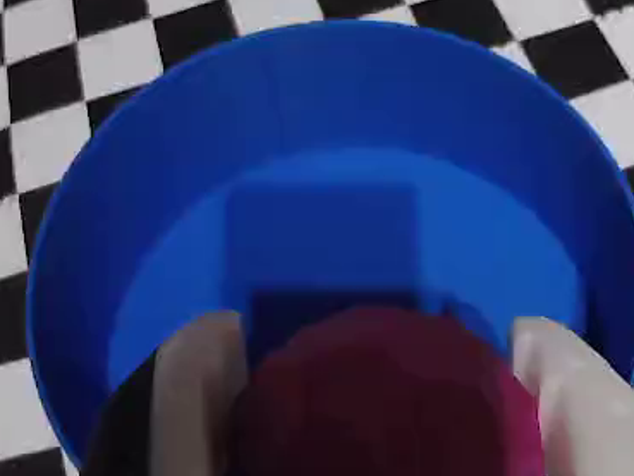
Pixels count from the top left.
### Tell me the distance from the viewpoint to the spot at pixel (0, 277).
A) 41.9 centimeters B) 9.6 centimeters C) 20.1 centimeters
C) 20.1 centimeters

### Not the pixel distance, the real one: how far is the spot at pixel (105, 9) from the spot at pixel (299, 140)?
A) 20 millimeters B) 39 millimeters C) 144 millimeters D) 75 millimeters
D) 75 millimeters

